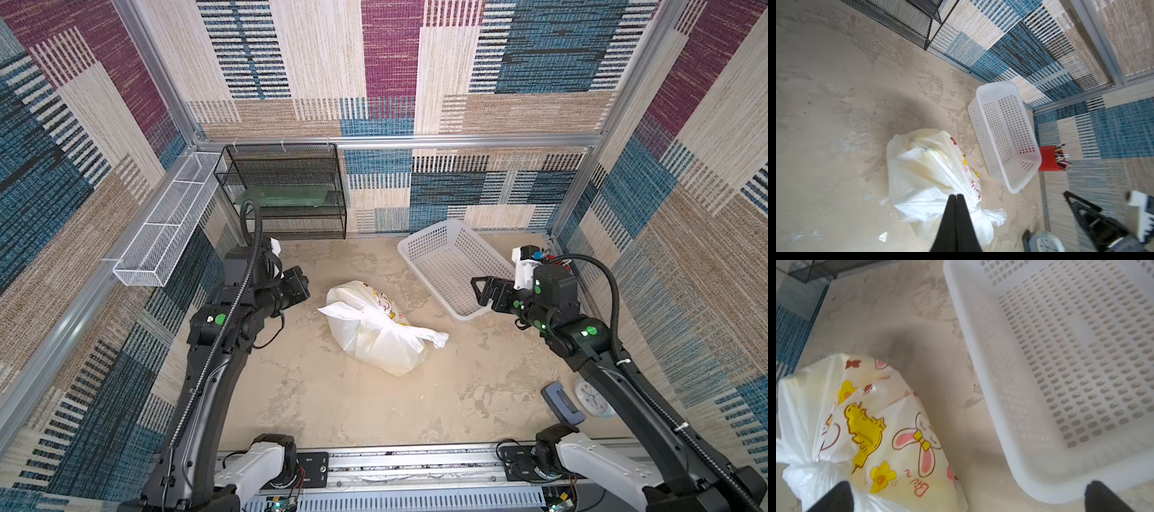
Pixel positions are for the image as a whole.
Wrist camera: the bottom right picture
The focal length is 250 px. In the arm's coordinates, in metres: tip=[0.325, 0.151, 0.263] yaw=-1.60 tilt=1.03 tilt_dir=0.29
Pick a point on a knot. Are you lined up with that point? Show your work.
Knot: pixel (810, 470)
Where the gripper would land, going straight down: (1052, 501)
Error right in the image ≈ -0.215 m
Error up in the image ≈ 0.023 m
Image right, in the arm's axes = (cos(yaw), sin(yaw)) = (cos(-1.60), sin(-1.60)) = (-0.029, -1.000)
Image up, in the arm's axes = (-sin(yaw), cos(yaw)) = (1.000, -0.029)
Move = error right × image right + error up × image up = -0.215 × (-0.029, -1.000) + 0.023 × (1.000, -0.029) = (0.029, 0.214) m
Goal = tip + move = (0.325, 0.151) + (0.029, 0.214) = (0.354, 0.365) m
Length of the move = √(0.029² + 0.214²) = 0.216 m
Lined up (within 0.02 m)? 0.216 ≥ 0.02, so no
